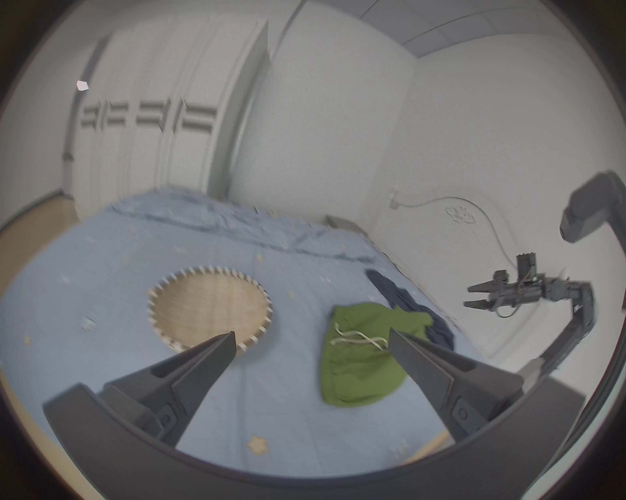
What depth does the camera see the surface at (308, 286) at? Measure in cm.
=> 64.7 cm.
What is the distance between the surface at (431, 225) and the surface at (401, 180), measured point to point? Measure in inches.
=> 23.4 in.
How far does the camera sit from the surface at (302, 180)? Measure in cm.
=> 173.2 cm.
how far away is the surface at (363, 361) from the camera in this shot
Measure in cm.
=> 39.7 cm.
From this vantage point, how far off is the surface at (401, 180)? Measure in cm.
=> 139.8 cm.
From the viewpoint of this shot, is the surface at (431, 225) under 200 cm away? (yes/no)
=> Yes.
